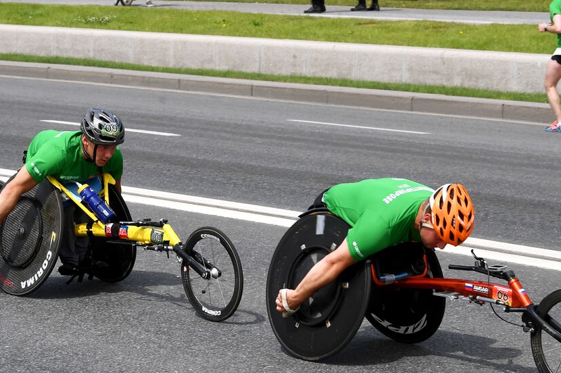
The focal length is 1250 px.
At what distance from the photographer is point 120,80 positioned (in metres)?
21.5

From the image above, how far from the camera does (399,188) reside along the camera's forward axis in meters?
6.11

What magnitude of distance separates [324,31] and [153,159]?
10.9 m

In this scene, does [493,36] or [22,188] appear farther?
[493,36]

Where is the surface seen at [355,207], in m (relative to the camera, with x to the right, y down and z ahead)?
(0.38, 0.10, 6.25)

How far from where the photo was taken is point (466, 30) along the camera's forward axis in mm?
22087

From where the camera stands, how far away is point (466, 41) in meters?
21.3

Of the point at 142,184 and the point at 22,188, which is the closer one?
the point at 22,188

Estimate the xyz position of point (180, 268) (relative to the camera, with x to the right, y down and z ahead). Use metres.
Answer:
(-0.61, 0.50, 7.65)

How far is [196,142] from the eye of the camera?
46.9 feet

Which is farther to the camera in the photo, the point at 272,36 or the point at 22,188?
the point at 272,36

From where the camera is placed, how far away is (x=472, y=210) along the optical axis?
5738 mm

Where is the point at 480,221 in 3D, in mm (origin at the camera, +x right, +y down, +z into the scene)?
(1604, 285, 10019)

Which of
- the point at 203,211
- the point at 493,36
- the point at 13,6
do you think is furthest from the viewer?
the point at 13,6

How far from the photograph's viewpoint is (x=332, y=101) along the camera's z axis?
62.9ft

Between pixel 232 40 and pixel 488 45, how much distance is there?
4.42 m

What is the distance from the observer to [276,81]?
20.5 metres

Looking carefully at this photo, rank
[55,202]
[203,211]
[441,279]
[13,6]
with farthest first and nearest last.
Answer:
1. [13,6]
2. [203,211]
3. [55,202]
4. [441,279]

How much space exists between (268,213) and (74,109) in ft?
26.1

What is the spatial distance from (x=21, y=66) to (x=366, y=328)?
16.8m

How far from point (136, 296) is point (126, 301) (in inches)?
5.0

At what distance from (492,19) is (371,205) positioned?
796 inches

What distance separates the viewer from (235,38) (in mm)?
21935
